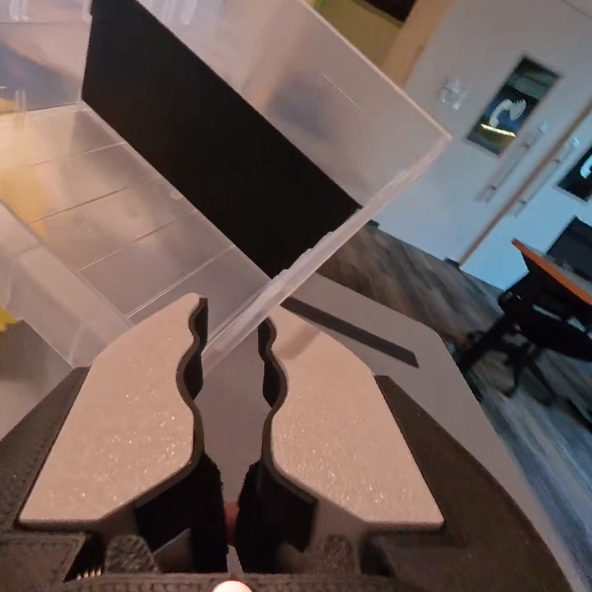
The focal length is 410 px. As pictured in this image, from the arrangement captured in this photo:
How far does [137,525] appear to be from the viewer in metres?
0.060

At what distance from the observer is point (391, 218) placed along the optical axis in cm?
497.8

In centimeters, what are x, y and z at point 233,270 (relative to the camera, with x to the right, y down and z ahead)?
(-4.1, -1.4, 24.5)

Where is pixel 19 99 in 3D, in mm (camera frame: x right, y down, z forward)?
(-158, -110, 217)

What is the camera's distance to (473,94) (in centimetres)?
450.2

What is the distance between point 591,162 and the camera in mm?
4778

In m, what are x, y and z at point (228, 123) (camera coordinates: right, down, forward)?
(-0.038, -0.090, 0.220)

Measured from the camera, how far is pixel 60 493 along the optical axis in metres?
0.059

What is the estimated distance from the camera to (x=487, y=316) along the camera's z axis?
4008 mm

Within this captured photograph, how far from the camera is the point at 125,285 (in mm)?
199

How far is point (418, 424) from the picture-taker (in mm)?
84

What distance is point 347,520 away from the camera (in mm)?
63
